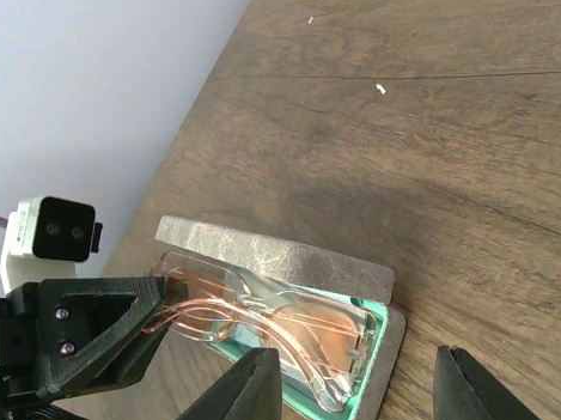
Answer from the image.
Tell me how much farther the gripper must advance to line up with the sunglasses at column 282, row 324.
0.129 m
